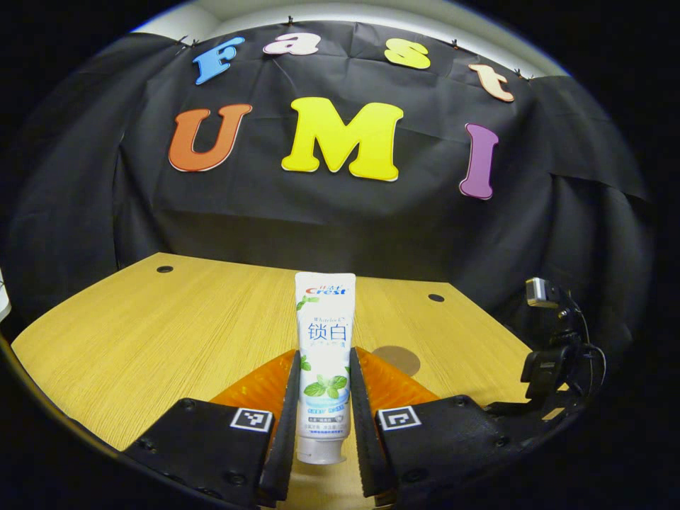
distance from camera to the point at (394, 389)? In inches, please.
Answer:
3.4
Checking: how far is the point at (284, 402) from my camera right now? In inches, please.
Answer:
3.0
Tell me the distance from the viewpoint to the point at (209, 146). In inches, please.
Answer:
21.6
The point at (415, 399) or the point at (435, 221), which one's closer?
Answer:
point at (415, 399)
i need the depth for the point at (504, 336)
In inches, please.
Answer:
15.6
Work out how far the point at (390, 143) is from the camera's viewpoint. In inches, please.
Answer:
23.4
